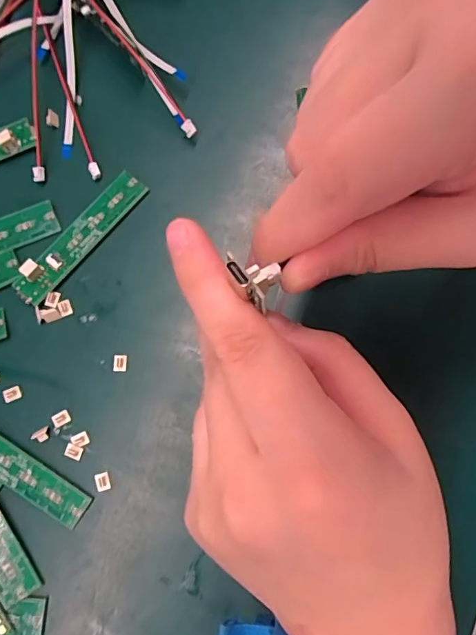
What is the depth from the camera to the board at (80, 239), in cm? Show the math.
Edge pixels: (19, 296), (140, 181)
Real size parallel to the image plane ≈ 8.5 cm
Apparent size = √((140 − 19)² + (296 − 181)²) = 167 px
Focal length ≈ 460 px
Depth = focal length × real size ÷ apparent size = 460 × 8.5 ÷ 167 = 23.4 cm
